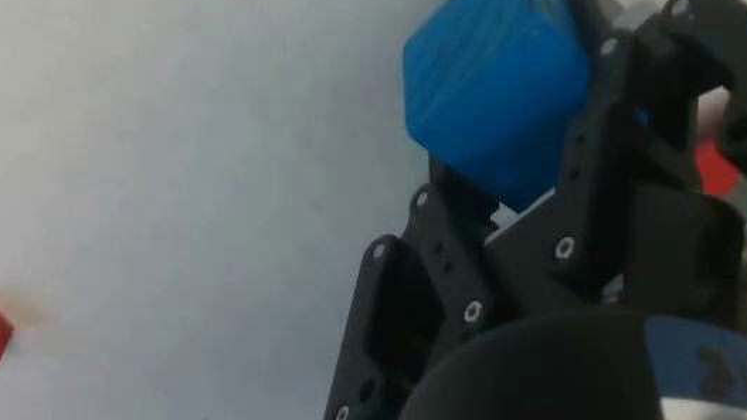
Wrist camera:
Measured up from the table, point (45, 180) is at 0.0 centimeters.
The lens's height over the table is 27.6 centimeters.
